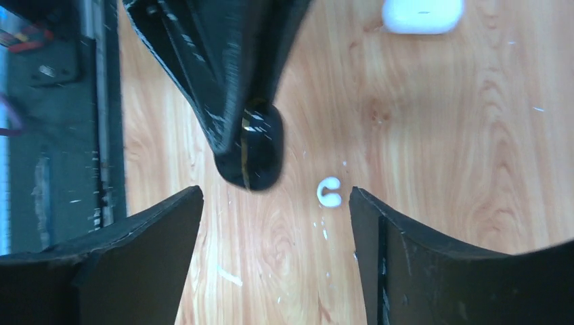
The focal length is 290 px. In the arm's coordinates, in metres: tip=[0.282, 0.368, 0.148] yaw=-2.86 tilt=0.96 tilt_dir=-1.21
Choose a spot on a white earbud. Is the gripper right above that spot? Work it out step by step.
White earbud: pixel (332, 200)
Where the gripper would land: (295, 189)
Error right in the image ≈ 0.035 m
Error up in the image ≈ -0.009 m
Image right, in the arm's axes = (cos(yaw), sin(yaw)) = (cos(-2.86), sin(-2.86)) = (-0.961, -0.278)
Image up, in the arm's axes = (-sin(yaw), cos(yaw)) = (0.278, -0.961)
Move = error right * image right + error up * image up = 0.035 * (-0.961, -0.278) + (-0.009) * (0.278, -0.961) = (-0.036, -0.001) m
Target = tip + move = (0.282, 0.368) + (-0.036, -0.001) = (0.246, 0.367) m
Length of the move = sqrt((-0.036)^2 + (-0.001)^2) = 0.036 m
Lined up (within 0.02 m)? 0.036 >= 0.02, so no
